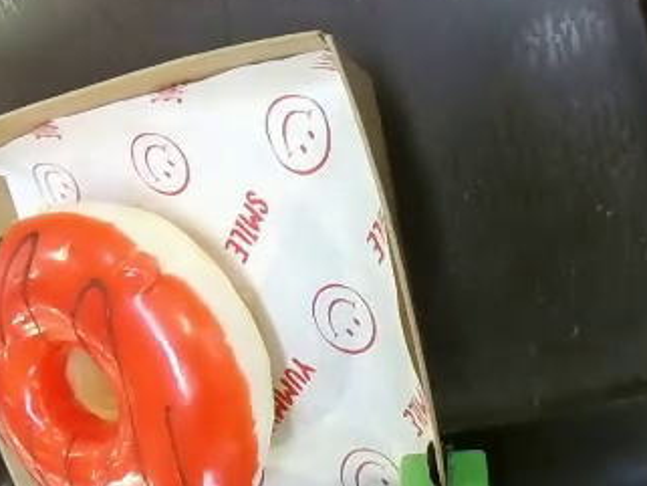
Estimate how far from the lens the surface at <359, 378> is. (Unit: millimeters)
175 mm

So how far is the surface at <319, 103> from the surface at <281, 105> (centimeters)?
0.9 cm

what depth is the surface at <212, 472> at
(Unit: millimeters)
159 mm

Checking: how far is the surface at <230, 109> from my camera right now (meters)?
0.164 m

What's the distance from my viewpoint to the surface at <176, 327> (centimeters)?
15.3 cm

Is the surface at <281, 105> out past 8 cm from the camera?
Yes

